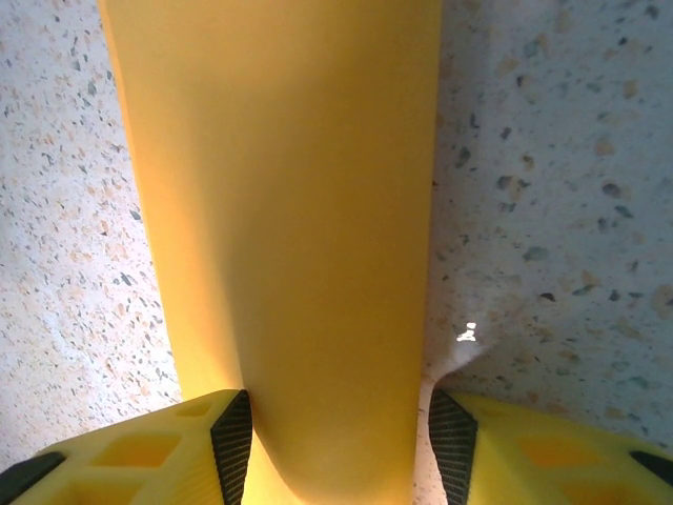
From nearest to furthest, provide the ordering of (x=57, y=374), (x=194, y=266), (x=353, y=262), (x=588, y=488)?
(x=588, y=488) < (x=353, y=262) < (x=194, y=266) < (x=57, y=374)

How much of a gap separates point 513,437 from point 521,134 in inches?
1.95

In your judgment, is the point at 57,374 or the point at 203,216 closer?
the point at 203,216

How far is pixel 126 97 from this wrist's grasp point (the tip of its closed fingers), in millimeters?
89

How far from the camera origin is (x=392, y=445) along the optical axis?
95 mm

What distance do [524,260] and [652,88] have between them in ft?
0.10

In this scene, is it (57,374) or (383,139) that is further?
(57,374)

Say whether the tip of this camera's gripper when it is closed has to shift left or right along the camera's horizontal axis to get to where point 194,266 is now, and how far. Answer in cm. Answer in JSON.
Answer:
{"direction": "left", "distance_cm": 3.6}

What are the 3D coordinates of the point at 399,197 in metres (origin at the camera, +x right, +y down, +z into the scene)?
(0.011, -0.011, 0.073)

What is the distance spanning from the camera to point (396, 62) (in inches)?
2.55

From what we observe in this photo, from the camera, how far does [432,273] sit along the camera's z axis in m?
0.08

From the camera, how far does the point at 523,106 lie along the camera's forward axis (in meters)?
0.06

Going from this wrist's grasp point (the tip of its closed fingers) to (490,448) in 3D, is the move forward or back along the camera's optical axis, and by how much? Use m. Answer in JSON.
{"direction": "back", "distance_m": 0.029}

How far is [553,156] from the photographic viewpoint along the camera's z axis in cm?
6.4

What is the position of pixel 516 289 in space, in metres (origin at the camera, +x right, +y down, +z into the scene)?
(0.032, 0.006, 0.074)

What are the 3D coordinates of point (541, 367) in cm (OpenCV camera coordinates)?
(3.8, 2.1, 7.7)

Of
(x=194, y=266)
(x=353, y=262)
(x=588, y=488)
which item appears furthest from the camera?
(x=194, y=266)

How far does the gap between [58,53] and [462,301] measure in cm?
12.3

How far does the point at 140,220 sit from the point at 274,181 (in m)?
0.06

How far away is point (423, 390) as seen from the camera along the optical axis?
0.09m

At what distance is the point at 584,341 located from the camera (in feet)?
0.23

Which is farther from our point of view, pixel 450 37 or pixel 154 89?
pixel 154 89

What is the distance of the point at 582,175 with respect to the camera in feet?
0.21

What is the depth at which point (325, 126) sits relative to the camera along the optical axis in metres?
0.07

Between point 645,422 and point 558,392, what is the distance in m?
0.01

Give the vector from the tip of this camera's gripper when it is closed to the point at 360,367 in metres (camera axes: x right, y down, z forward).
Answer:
(0.003, -0.011, -0.006)

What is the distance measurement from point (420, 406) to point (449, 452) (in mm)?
13
